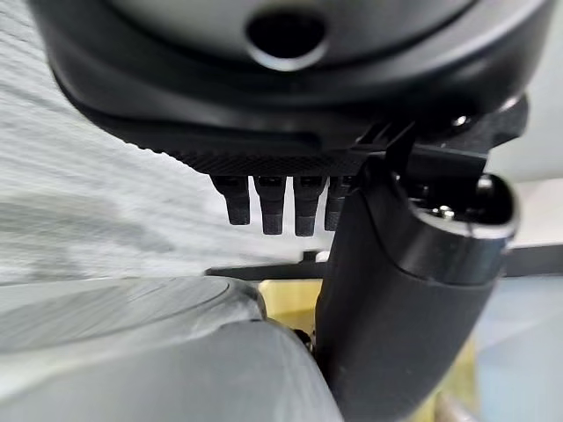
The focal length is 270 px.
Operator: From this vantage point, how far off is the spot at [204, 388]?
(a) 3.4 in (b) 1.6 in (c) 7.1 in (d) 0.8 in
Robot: a
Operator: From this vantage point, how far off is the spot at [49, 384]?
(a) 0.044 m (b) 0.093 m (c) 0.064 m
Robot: b
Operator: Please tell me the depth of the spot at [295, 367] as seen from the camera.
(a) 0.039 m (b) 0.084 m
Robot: b
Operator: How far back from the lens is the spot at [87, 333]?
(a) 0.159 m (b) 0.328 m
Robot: a
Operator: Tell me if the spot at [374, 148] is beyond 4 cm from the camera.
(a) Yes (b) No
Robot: a
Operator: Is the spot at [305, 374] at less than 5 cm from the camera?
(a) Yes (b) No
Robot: b
